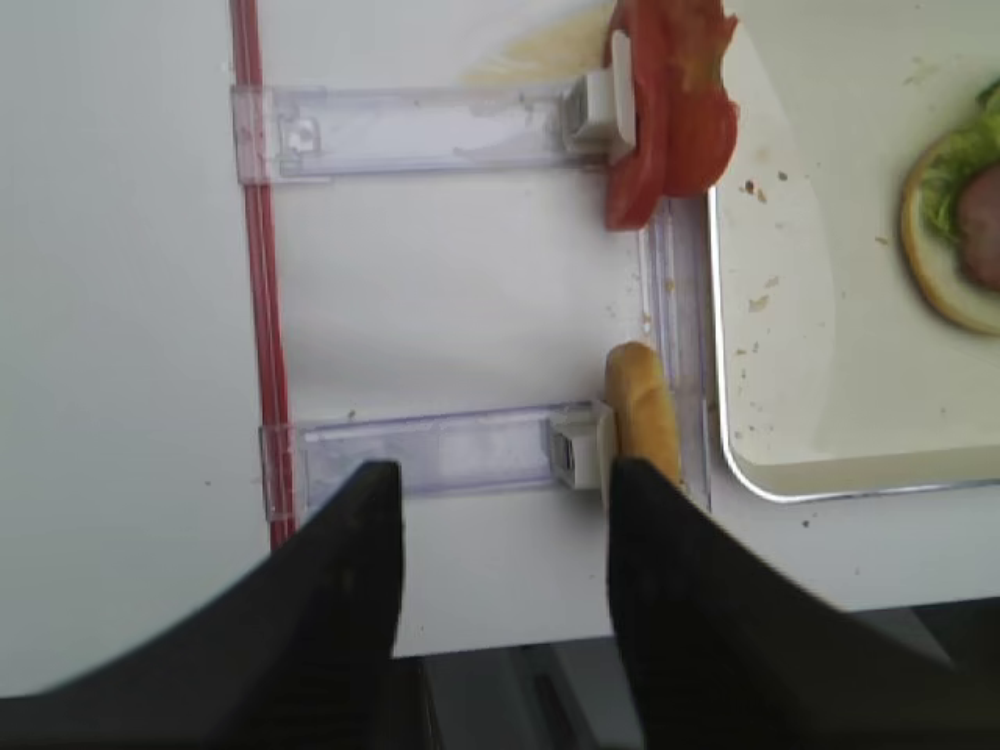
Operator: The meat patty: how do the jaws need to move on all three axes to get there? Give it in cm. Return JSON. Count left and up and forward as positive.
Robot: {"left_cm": -19.5, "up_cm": 0.4, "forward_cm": 21.0}
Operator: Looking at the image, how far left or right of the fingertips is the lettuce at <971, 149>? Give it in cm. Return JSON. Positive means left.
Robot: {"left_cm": -19.3}
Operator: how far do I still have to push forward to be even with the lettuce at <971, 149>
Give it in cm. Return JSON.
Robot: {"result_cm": 21.8}
